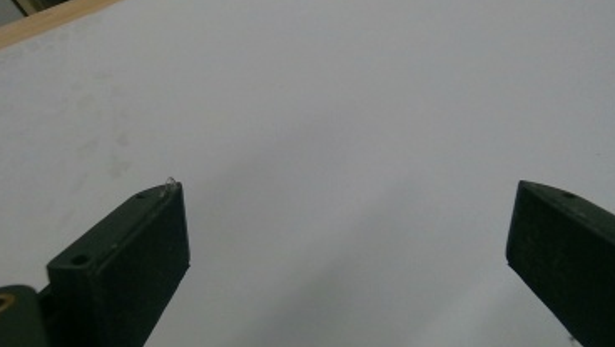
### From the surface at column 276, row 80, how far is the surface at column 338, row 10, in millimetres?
About 87 millimetres

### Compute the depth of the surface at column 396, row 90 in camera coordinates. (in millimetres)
About 218 millimetres

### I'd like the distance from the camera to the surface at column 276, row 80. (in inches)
About 9.2 inches

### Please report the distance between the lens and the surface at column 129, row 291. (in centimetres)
About 6.8 centimetres

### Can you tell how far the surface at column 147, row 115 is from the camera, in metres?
About 0.226 metres

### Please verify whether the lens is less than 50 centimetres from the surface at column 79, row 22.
Yes

